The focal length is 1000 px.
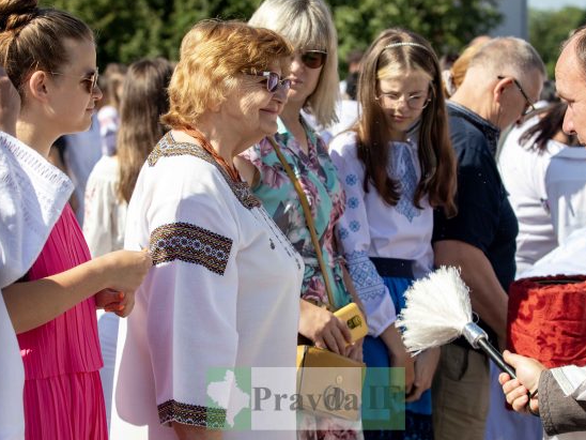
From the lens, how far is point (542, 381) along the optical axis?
2697 millimetres

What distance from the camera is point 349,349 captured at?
324 centimetres

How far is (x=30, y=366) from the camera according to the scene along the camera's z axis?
2336 millimetres

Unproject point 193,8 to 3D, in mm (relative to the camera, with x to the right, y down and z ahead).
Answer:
(-2001, -4238, 20134)

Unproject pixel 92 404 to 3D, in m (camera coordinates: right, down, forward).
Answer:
(-0.50, 0.46, 2.52)

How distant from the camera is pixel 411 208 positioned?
3776 mm

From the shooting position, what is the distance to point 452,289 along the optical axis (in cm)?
298

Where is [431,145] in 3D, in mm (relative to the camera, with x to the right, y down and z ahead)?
(532, -288, 3855)

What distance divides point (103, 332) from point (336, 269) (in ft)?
3.58

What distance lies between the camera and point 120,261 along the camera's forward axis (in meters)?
2.34

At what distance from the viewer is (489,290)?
3.91 m

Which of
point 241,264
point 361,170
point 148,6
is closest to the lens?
point 241,264

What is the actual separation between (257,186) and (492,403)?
191cm

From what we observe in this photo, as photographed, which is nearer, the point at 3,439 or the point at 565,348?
the point at 3,439

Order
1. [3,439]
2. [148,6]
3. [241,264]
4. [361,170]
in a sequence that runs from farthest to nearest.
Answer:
[148,6] → [361,170] → [241,264] → [3,439]

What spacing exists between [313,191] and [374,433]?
98cm

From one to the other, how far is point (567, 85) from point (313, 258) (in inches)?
38.7

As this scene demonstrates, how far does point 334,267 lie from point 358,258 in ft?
0.63

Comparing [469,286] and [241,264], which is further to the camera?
[469,286]

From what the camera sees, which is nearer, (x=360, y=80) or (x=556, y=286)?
(x=556, y=286)

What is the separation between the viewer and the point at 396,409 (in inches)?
144

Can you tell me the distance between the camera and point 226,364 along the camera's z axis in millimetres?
2473

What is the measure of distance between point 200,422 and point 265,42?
3.48 feet
